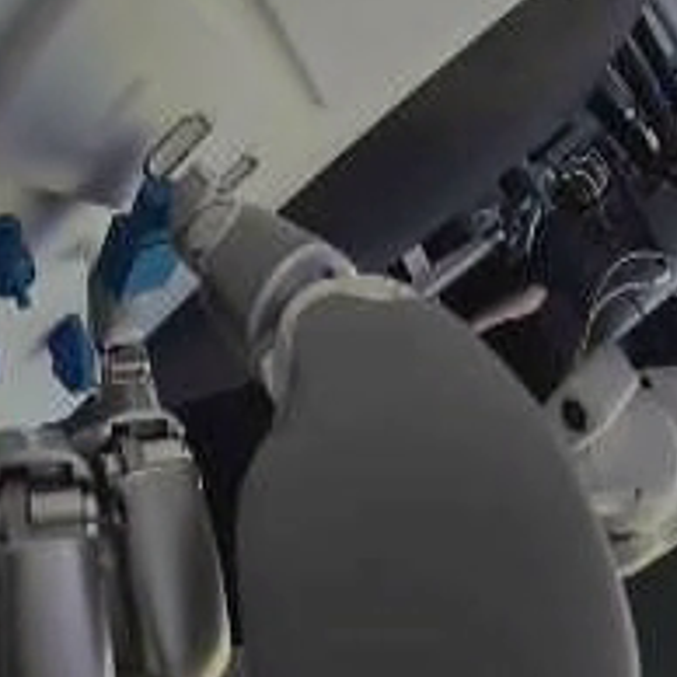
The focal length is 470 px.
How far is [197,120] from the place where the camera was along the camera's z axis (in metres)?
0.126

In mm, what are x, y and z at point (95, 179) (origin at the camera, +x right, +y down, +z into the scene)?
(-65, -37, 115)

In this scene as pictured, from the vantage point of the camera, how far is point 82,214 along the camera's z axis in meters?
0.132

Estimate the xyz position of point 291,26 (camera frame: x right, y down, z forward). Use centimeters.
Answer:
(-1.0, -6.9, 12.0)

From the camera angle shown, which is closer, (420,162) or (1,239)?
(1,239)

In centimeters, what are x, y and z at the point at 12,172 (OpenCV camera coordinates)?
(-7.4, -3.3, 9.0)

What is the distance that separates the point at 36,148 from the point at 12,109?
0.045 feet

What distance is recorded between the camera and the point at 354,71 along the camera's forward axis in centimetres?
16.5

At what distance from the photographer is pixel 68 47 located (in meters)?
0.077

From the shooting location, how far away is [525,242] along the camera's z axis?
134.7cm

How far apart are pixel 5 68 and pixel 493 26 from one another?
0.730 feet

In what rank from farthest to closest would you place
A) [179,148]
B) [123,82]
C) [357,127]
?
[357,127], [179,148], [123,82]

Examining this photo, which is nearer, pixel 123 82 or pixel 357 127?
pixel 123 82

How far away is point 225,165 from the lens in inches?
6.31

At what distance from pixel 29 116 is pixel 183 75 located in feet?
0.135

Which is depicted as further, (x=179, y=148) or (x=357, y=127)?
(x=357, y=127)

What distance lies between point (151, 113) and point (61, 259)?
0.062 meters

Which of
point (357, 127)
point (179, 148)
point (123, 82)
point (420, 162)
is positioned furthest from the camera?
point (420, 162)

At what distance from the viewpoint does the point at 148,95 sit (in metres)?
0.106

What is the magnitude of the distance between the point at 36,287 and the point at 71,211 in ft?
0.114

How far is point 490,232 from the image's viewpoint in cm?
153.1

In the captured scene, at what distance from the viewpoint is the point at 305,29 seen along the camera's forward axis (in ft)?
0.411

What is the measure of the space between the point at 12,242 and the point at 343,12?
0.110 metres
